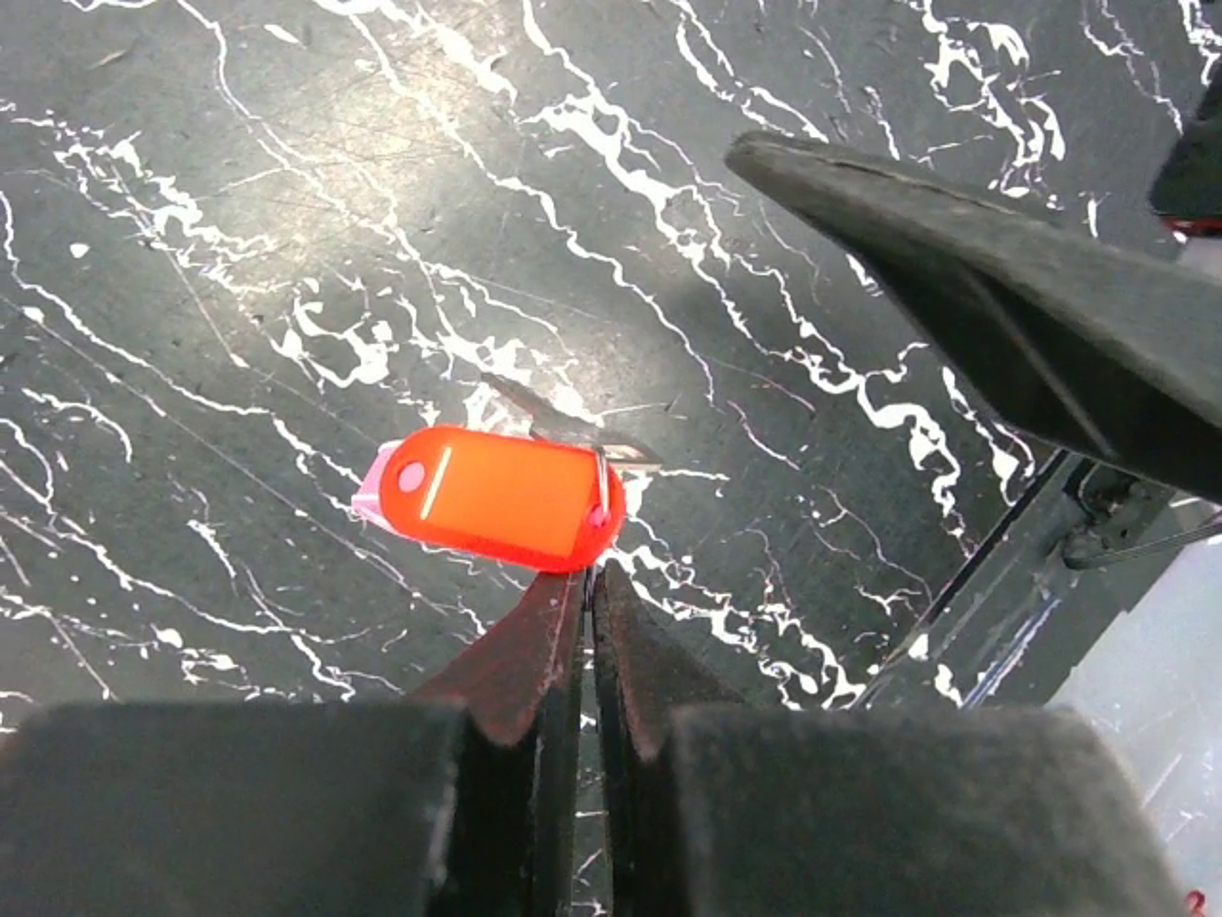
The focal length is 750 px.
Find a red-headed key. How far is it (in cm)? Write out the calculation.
Position in the image: (503, 497)
Edge pixels: (490, 556), (514, 438)
Size in the image = √((514 − 490)² + (556 − 438)²) = 120 px
True size ≈ 2.1 cm
Distance = focal length × true size / size in the image = 750 × 2.1 / 120 = 13.1 cm
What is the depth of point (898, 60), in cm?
33.8
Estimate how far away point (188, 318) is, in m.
0.269
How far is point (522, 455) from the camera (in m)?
0.130
